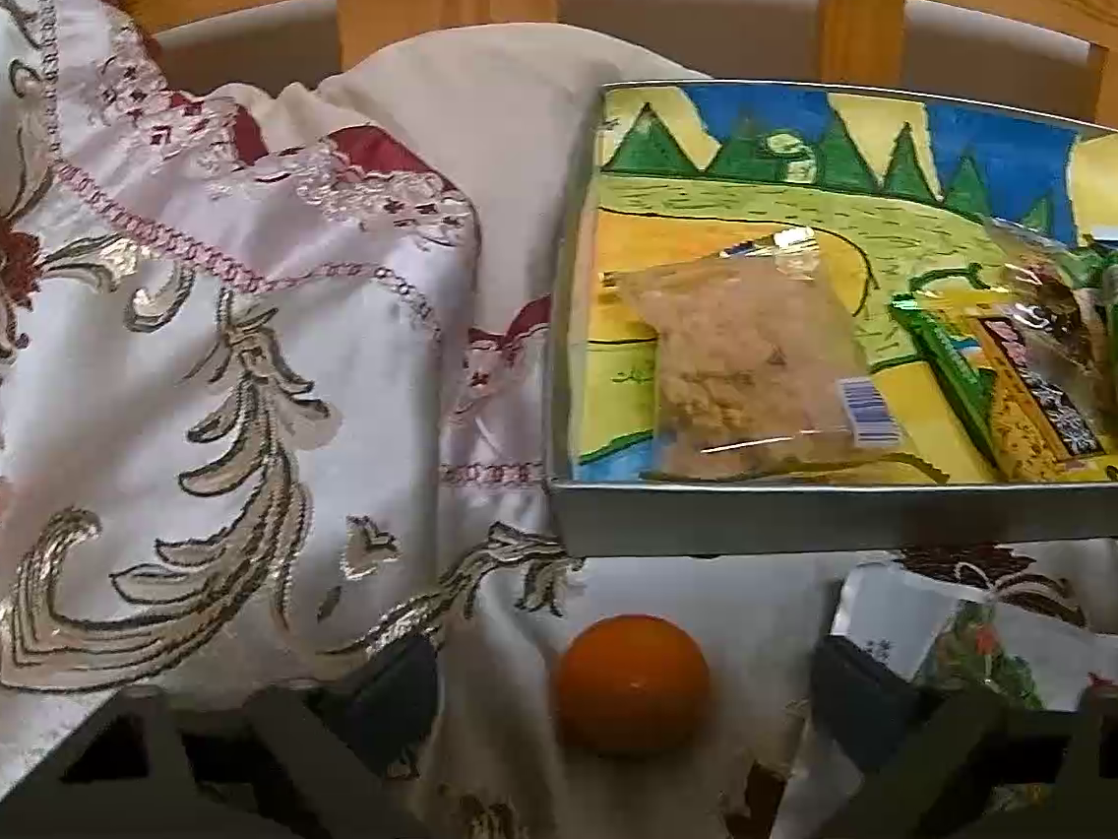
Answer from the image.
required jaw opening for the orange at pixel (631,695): 3.4 centimetres.
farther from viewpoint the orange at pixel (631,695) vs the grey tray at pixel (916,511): The grey tray.
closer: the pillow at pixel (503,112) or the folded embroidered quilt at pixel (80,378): The folded embroidered quilt.
